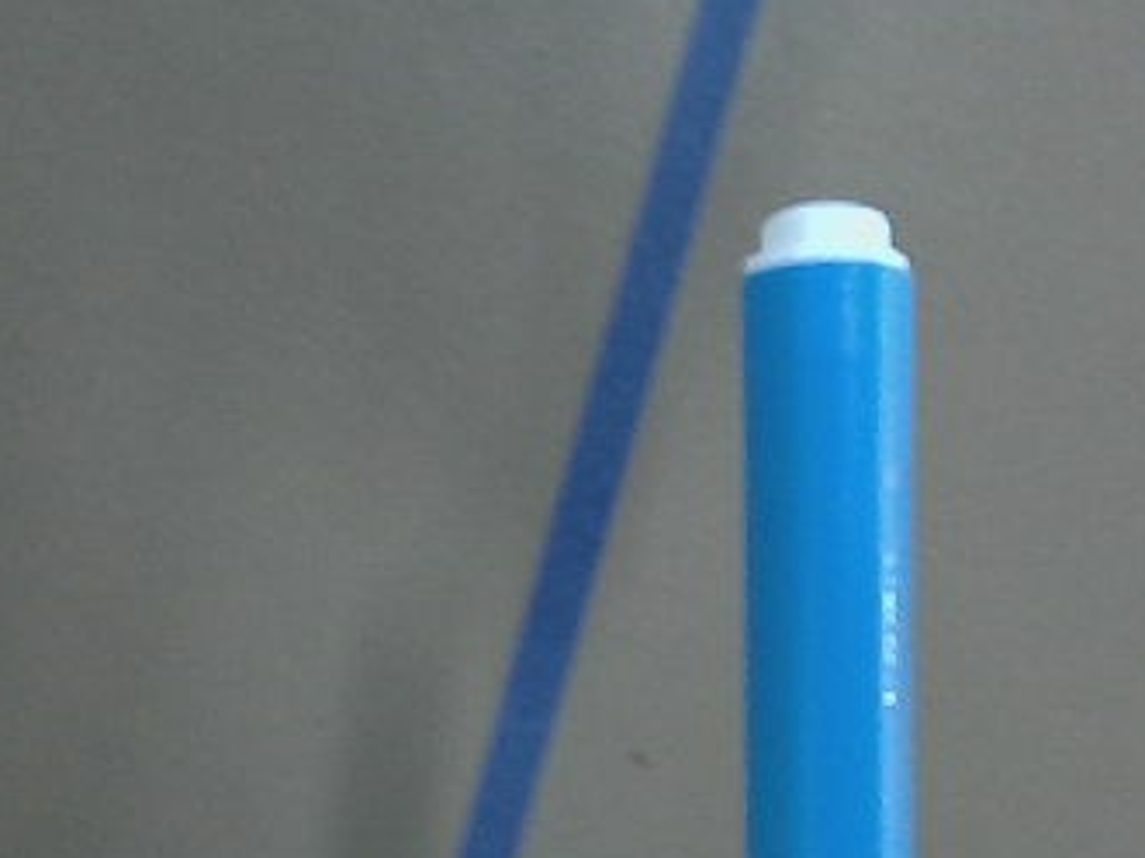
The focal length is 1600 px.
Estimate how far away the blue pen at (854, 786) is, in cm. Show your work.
Actual size ≈ 1.4 cm
Edge pixels: (750, 787), (913, 786)
Size in the image = √((913 − 750)² + (787 − 786)²) = 163 px
Distance = focal length × actual size / size in the image = 1600 × 1.4 / 163 = 13.7 cm
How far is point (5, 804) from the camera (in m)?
0.254
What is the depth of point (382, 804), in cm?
26.6
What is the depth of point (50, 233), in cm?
24.9
